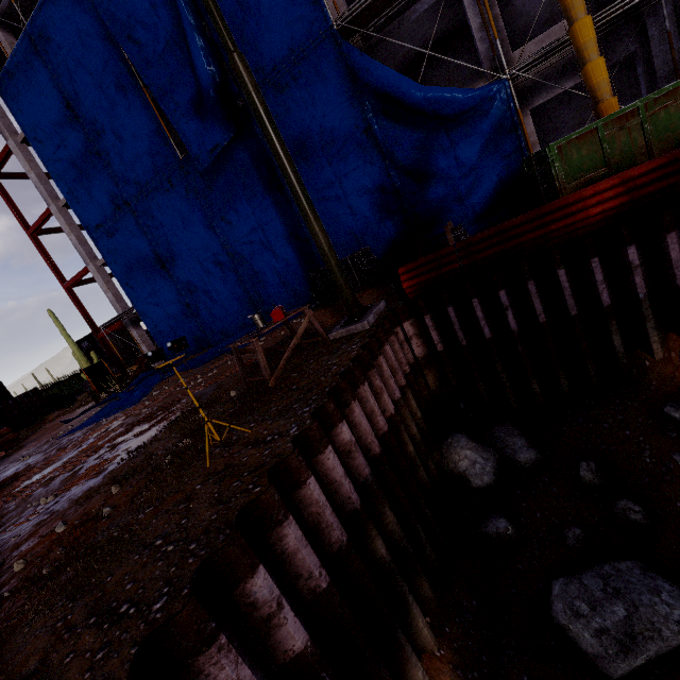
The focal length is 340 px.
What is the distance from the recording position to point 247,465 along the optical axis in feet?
12.6

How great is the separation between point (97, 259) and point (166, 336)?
823cm

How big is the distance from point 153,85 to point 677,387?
18.6m

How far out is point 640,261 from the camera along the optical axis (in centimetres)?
559

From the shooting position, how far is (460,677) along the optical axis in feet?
15.2

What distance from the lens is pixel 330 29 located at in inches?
429

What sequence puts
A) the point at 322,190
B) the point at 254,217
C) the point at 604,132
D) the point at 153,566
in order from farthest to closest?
the point at 254,217
the point at 322,190
the point at 604,132
the point at 153,566

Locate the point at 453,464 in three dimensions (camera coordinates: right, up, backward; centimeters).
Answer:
(225, -248, -677)

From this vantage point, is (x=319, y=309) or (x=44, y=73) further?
(x=44, y=73)

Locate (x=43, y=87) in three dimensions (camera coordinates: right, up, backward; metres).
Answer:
(-13.71, 11.65, -15.70)

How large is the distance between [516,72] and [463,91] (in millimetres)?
1489

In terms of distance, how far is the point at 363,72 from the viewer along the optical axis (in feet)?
35.3

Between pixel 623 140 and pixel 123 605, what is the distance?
1131 centimetres

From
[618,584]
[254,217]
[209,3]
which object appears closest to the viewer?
[618,584]

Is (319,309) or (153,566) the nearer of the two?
(153,566)

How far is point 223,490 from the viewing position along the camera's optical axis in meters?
3.54

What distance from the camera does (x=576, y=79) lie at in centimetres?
1073

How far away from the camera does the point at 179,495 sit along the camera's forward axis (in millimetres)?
3877

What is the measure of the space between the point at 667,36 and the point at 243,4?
12887mm

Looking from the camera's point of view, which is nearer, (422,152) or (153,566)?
(153,566)

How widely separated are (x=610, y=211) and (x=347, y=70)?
9.70 meters

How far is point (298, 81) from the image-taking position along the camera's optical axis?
38.8 ft

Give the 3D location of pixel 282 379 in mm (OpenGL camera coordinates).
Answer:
(-1080, -743, -6340)
